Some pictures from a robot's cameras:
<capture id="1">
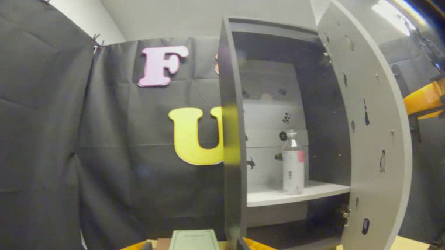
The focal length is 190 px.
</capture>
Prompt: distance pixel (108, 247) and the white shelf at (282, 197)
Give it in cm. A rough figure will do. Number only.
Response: 98

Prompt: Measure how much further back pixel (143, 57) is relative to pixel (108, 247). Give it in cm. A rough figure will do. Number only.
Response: 37

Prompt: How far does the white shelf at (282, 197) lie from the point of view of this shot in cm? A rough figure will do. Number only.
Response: 46

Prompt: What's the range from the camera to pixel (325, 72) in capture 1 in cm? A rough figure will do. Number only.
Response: 63

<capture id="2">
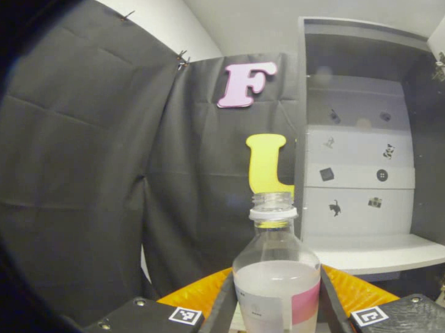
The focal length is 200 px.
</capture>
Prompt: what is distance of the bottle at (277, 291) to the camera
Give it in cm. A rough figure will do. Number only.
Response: 9

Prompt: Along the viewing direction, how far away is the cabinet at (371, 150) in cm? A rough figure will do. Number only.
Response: 48

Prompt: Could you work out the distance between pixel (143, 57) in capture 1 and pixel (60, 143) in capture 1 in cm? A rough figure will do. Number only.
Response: 76

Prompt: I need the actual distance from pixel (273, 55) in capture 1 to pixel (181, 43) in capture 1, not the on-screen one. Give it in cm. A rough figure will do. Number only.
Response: 63

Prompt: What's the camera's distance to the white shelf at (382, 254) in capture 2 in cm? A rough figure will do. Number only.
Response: 27

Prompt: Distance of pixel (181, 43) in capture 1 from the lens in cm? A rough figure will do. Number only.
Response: 112

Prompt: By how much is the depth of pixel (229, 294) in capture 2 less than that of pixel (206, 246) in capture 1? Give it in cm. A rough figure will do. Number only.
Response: 42

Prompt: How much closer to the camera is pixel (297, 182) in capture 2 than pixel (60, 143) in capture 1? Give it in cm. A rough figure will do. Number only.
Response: 36

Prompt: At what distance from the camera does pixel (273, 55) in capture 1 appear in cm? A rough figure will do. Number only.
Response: 81

